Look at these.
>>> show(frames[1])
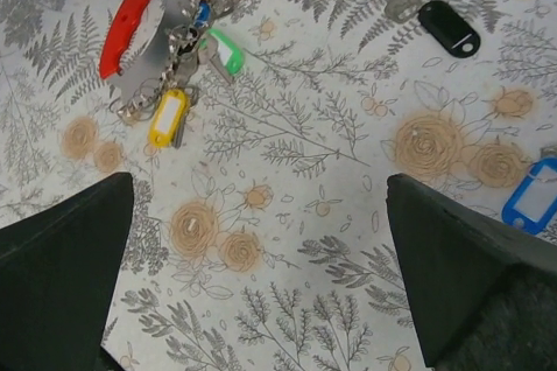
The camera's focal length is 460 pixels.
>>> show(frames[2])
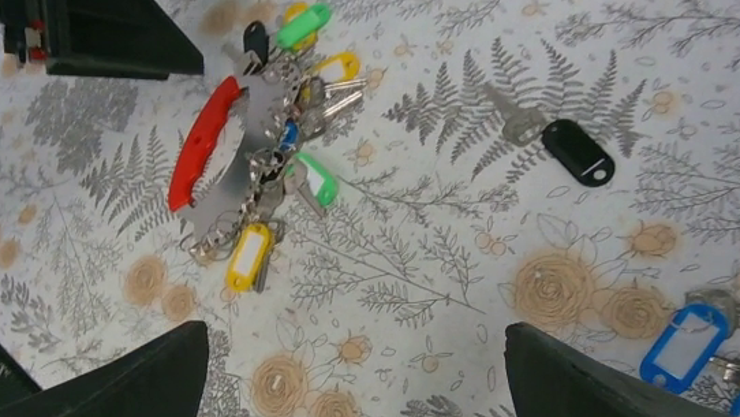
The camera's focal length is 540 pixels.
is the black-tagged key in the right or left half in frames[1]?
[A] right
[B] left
[A]
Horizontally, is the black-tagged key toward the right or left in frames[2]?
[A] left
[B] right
[B]
